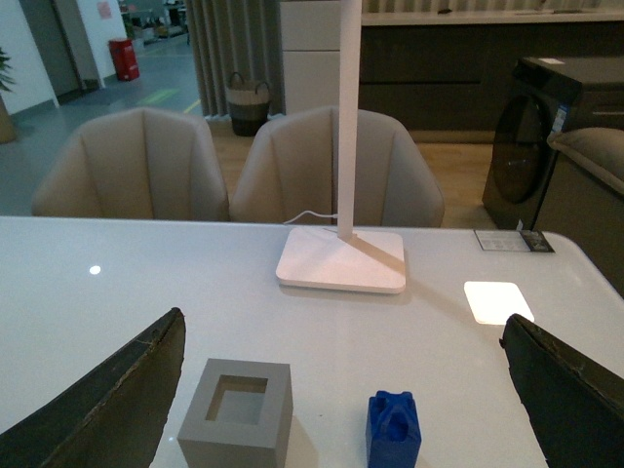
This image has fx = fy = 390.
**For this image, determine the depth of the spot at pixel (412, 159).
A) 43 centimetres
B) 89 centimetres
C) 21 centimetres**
B)

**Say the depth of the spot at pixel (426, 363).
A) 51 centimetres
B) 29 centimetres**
A)

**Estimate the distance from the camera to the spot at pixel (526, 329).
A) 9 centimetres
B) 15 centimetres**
A)

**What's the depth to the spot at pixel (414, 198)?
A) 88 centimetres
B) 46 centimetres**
A)

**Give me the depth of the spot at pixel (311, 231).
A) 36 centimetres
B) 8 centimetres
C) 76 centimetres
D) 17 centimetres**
C)

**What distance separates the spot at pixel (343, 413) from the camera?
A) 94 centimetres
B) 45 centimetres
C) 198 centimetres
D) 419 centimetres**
B)

